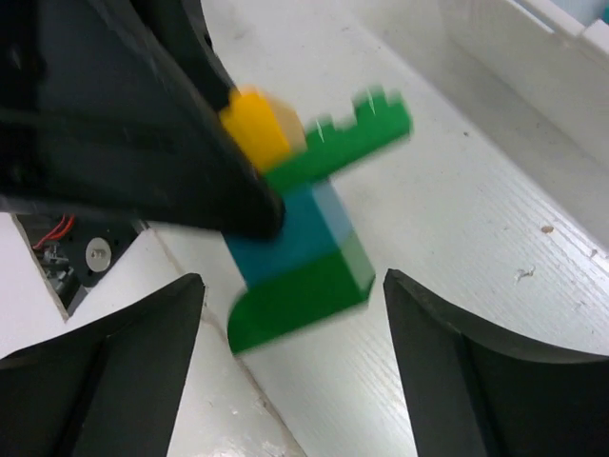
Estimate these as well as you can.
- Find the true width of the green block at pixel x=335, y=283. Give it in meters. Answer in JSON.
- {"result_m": 0.017}
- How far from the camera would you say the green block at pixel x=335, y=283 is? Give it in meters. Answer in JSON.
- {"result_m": 0.107}
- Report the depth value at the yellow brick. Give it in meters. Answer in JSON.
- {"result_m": 0.104}
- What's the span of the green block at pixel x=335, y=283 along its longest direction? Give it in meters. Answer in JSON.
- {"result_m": 0.051}
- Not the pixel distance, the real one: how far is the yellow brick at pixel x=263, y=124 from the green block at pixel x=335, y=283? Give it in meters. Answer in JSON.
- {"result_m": 0.049}
